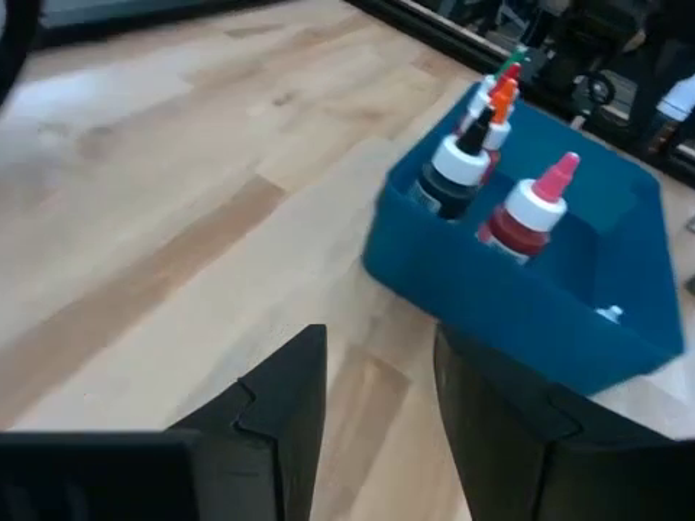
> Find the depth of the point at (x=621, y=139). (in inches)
Approx. 26.1 in.
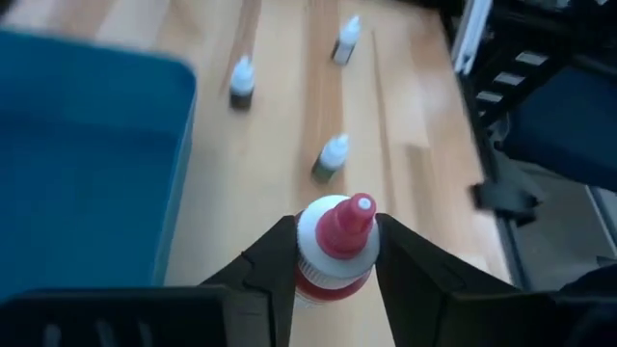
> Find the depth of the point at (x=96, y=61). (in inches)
Approx. 7.4 in.
